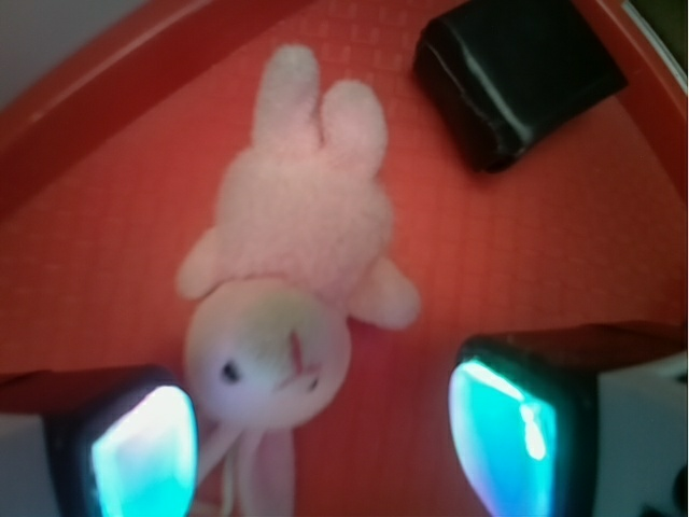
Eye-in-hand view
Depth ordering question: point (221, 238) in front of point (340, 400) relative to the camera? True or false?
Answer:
true
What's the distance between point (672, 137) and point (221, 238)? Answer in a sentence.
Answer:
The straight-line distance between point (672, 137) and point (221, 238) is 14.1 cm.
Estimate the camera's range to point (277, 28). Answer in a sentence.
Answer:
Point (277, 28) is at a depth of 10.3 cm.
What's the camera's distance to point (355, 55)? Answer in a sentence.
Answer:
From the viewpoint of this photo, point (355, 55) is 10.3 cm away.
